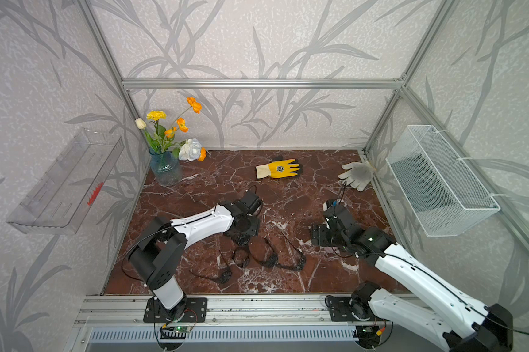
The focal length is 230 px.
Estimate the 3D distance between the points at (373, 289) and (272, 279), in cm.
32.4
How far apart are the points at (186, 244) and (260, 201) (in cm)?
32.1
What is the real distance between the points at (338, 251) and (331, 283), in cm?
12.8
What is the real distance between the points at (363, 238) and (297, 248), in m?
0.377
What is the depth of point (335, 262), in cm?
85.4
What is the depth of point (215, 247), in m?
0.890
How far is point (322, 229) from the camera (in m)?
0.708
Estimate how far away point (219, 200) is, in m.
1.036
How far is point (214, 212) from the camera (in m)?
0.599
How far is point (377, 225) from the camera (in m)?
0.955
